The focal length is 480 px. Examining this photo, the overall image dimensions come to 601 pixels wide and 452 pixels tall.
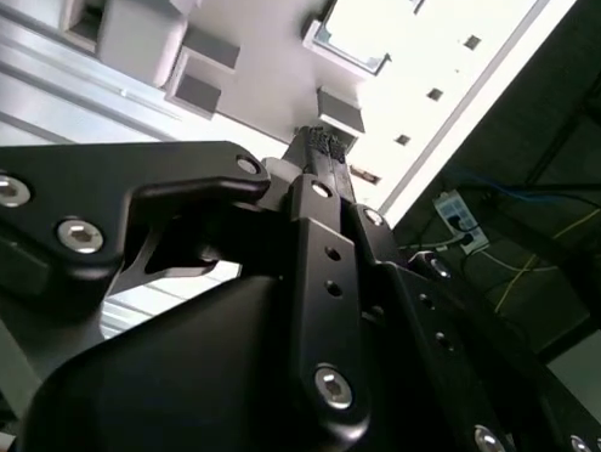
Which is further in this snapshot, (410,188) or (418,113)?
(410,188)

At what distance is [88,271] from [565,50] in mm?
1304

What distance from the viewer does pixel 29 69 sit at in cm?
33.4

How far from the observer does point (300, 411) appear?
6.5 cm

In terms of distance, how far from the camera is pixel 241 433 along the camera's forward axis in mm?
64

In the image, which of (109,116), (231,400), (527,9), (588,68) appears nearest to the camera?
(231,400)

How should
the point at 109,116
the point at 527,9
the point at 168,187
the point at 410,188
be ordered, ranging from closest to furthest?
the point at 168,187
the point at 527,9
the point at 109,116
the point at 410,188

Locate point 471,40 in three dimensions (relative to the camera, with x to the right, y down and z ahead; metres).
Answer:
(0.113, -0.122, 0.329)

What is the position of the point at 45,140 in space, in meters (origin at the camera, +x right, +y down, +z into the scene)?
(-0.198, -0.067, 0.367)

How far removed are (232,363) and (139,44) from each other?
152 millimetres

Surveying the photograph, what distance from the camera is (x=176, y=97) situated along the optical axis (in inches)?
11.95

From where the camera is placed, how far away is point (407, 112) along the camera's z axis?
1.177 feet

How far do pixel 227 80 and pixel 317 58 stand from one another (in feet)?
0.207

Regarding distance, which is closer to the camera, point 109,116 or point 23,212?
point 23,212

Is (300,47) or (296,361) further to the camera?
(300,47)

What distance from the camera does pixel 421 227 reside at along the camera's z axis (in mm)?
1431

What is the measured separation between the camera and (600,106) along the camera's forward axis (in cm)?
119.9

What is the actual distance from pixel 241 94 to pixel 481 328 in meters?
0.269

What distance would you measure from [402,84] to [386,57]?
3.3cm

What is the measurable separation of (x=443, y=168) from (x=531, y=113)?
0.241 meters

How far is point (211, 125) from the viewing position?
0.363 m

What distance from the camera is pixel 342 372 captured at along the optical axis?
7.4 centimetres

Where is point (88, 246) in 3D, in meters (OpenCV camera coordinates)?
(-0.033, 0.003, 0.073)
